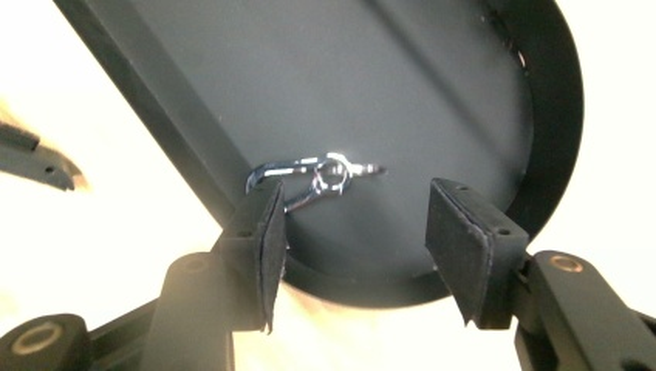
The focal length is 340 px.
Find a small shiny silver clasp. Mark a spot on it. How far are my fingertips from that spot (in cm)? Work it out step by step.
Where the fingertips would meet: at (354, 204), depth ≈ 11.2 cm
Small shiny silver clasp: at (331, 166), depth ≈ 15.7 cm
Forward = object depth - fingertip depth = 15.7 - 11.2 = 4.5 cm
Right of the fingertips ≈ -0.7 cm
Down from the fingertips ≈ -1.5 cm
Total distance = √(forward² + right² + down²) = √(4.5² + (-0.7)² + (-1.5)²) = 4.8 cm
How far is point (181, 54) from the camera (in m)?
0.155
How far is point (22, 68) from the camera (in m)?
0.154
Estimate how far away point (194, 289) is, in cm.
6.1
